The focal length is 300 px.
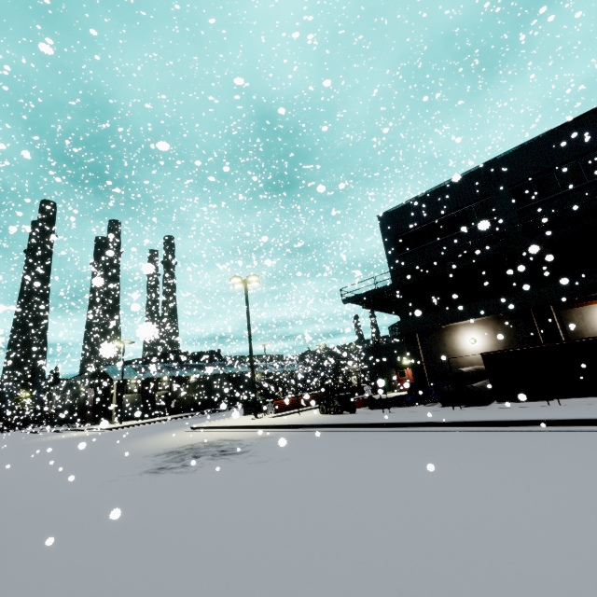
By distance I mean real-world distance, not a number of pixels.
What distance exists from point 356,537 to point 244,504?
2612 millimetres

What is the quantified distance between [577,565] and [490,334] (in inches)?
749

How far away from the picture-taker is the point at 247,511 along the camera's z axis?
533 cm

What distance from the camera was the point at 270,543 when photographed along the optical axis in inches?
162

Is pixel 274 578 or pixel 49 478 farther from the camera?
pixel 49 478

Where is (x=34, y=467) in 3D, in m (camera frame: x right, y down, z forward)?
(-11.72, 7.53, 13.28)

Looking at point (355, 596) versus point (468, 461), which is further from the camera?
point (468, 461)

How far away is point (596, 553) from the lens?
10.1 ft

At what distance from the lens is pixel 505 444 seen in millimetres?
7488

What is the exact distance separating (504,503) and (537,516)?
50 cm

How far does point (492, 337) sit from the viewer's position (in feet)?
63.2

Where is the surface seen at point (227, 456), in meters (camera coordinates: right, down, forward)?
(-2.48, 5.49, 10.37)

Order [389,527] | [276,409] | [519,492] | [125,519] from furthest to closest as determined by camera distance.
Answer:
1. [276,409]
2. [125,519]
3. [519,492]
4. [389,527]

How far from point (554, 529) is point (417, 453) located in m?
4.23

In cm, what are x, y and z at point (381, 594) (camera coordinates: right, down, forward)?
(80, 287, 290)

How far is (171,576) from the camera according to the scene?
363 centimetres

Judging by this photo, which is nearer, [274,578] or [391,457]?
[274,578]

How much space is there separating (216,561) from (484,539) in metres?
3.34

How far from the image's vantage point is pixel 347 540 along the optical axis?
12.9 feet

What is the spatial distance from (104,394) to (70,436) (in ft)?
43.5

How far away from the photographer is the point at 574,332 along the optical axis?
16.7m

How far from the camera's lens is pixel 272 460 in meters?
8.96

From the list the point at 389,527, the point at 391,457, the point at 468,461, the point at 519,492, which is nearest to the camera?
the point at 389,527
